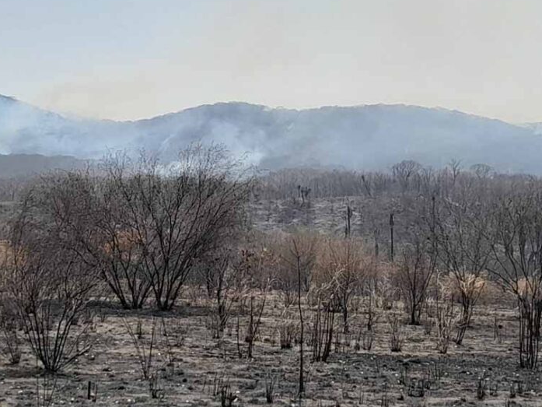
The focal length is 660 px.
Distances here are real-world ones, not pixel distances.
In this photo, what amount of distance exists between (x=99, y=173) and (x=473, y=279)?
14000 millimetres

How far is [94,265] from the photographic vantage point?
15.6 m

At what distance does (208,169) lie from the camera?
22.0m

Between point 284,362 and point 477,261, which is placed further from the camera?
point 477,261

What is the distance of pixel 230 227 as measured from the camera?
22.9 meters

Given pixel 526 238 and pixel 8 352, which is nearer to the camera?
pixel 8 352

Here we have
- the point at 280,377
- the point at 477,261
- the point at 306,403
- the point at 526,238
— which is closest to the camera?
the point at 306,403

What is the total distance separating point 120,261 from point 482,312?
1396cm

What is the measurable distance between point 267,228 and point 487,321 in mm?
58273

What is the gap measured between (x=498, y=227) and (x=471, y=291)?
11.6 feet

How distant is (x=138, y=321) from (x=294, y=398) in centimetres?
823

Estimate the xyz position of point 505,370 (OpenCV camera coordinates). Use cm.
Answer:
(422, 300, 1158)

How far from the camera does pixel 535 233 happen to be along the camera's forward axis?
15.7 m

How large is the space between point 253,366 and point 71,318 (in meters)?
2.96

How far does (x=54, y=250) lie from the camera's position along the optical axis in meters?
16.4

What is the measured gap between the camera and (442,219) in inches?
1398

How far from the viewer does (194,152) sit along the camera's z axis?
22.5 m

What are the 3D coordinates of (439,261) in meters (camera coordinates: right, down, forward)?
(6.79, 2.32, 26.10)

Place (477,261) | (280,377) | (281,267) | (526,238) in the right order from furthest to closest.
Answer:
(281,267) → (477,261) → (526,238) → (280,377)

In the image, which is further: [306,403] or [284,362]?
[284,362]

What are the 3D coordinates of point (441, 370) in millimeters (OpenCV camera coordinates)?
(2925, 2876, 11142)

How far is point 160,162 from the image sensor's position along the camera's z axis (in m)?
24.5

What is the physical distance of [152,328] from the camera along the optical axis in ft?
52.2
